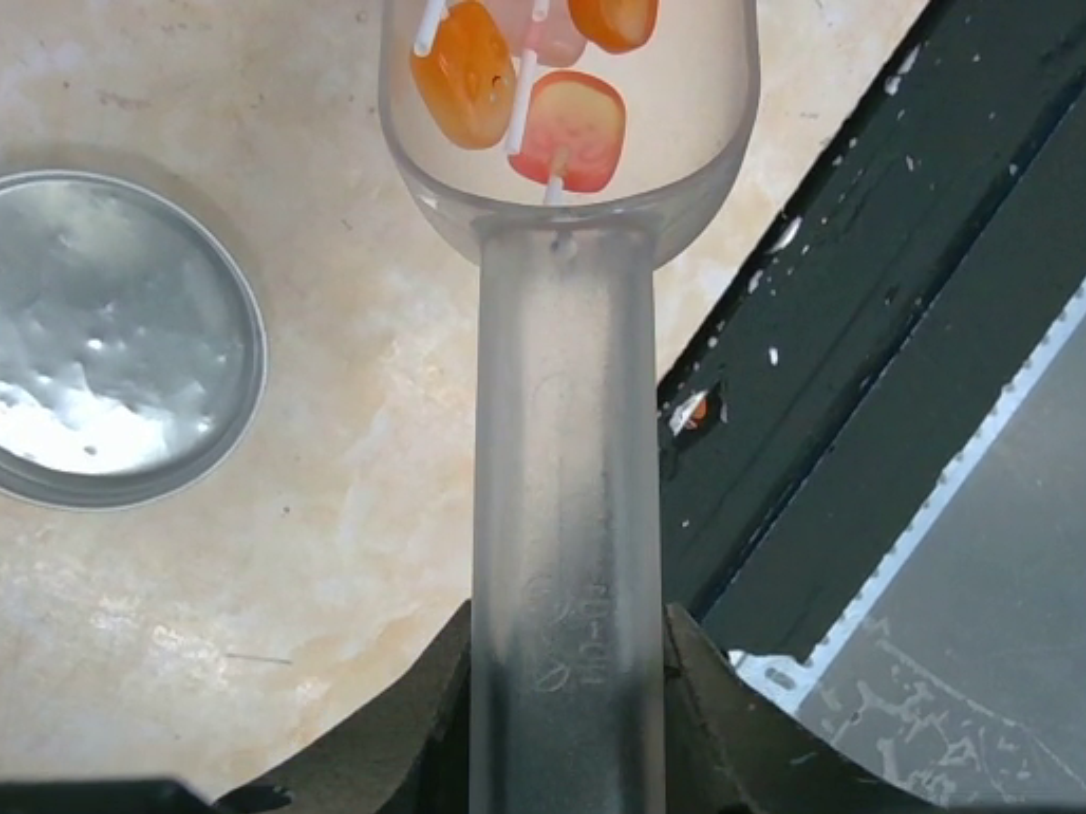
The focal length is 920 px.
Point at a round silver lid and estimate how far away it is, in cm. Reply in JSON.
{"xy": [77, 339], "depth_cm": 23.5}
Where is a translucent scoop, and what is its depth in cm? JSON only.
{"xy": [569, 146], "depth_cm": 12.4}
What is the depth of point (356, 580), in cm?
28.5
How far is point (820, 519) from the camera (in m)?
0.34
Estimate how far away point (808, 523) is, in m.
0.33
